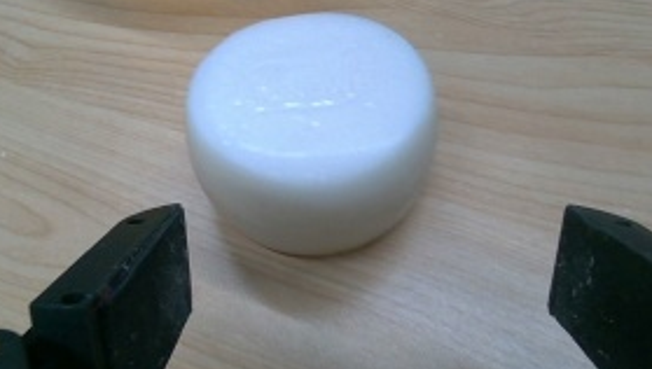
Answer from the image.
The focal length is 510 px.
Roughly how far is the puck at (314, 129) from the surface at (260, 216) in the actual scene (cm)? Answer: 2.4 centimeters.
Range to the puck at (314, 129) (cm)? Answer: 11.8 centimeters.
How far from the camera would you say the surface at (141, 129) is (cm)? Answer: 17.0 centimeters.
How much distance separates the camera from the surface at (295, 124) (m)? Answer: 0.119 meters.
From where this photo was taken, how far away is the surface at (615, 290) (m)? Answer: 0.080 meters.
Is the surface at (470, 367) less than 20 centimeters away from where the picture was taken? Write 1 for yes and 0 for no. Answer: 1
